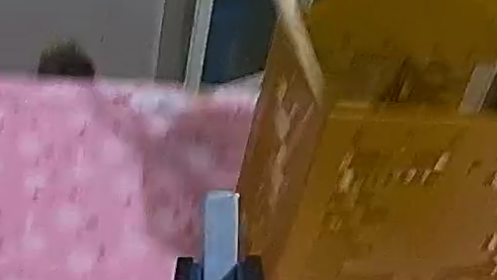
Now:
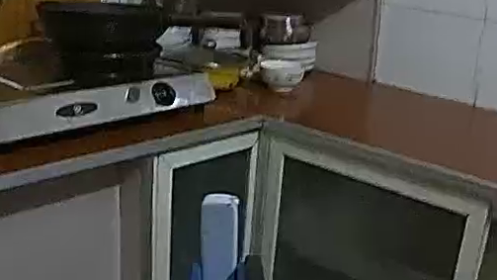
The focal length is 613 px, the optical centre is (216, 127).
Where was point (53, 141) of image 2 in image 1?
out of view
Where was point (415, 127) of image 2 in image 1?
out of view
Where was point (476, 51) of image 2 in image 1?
out of view
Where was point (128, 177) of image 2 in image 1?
out of view
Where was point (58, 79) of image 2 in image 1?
out of view
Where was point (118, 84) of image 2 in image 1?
out of view
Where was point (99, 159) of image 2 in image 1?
out of view
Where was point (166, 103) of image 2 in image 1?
out of view
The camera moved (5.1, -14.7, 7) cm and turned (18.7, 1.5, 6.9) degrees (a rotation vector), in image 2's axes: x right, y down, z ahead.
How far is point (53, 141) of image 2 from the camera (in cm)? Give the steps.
Same point in image 1: out of view, so can't triangulate
Depth by eye ≈ 108.7 cm
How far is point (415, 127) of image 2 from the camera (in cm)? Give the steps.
Same point in image 1: out of view, so can't triangulate
Depth by eye ≈ 135.9 cm
